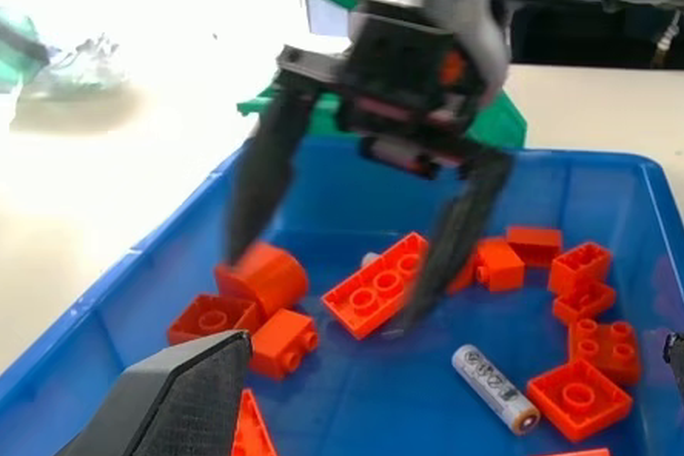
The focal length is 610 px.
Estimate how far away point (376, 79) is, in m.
0.206
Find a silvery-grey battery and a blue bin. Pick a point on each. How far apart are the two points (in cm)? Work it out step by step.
Silvery-grey battery: at (481, 373), depth ≈ 25.8 cm
Blue bin: at (388, 445), depth ≈ 24.4 cm
Offset in the image plane ≈ 4.7 cm
Depth offset = 25.8 - 24.4 = 1.4 cm
Straight-line distance = sqrt(offset in the image plane^2 + depth offset^2) = sqrt(4.7^2 + 1.4^2) = 4.9 cm
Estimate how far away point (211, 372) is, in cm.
8.6
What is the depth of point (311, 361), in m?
0.285
